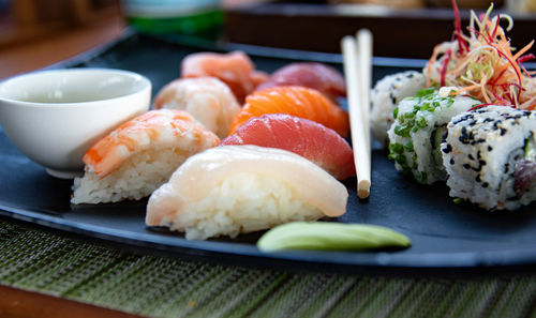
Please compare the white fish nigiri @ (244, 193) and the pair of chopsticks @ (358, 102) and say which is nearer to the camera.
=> Pretty sure it's the white fish nigiri.
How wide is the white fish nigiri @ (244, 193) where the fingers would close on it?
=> Probably around 0.030 meters.
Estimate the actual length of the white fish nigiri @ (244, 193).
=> I'd say 0.068 meters.
